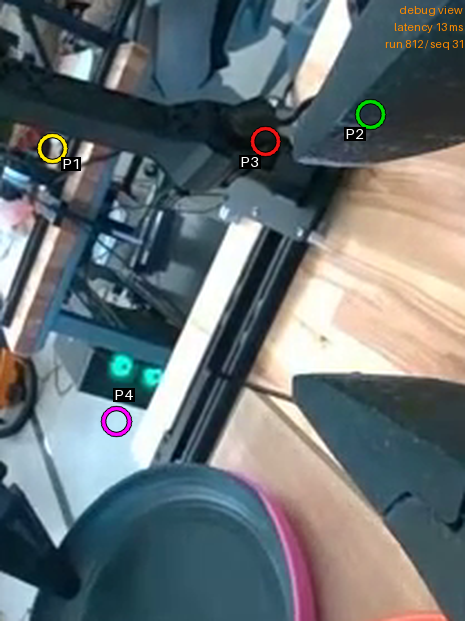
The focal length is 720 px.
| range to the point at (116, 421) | 3.192 meters |
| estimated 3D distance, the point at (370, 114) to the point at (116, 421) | 3.194 meters |
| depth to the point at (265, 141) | 0.695 meters |
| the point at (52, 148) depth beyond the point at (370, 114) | 1.761 meters |
